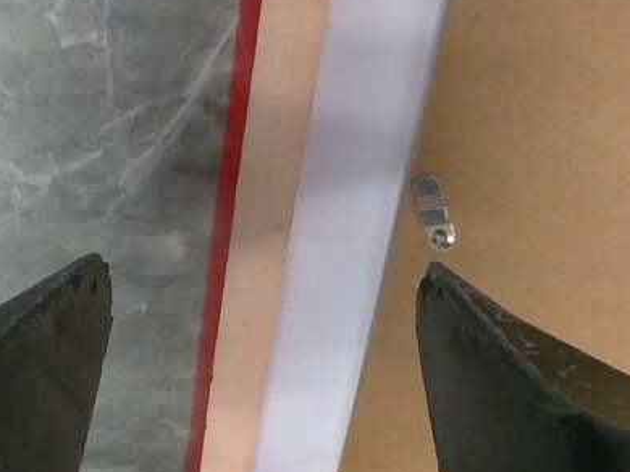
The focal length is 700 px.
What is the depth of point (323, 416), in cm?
22.5
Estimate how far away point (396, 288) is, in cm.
20.9
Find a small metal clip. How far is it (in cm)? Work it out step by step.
Pixel: (428, 193)
Endpoints: (423, 176), (444, 250)
Size in the image = √((444 - 423)² + (250 - 176)²) = 77 px
True size ≈ 2.2 cm
Distance from the camera = focal length × true size / size in the image = 700 × 2.2 / 77 = 20.0 cm
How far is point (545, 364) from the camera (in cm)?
8.9
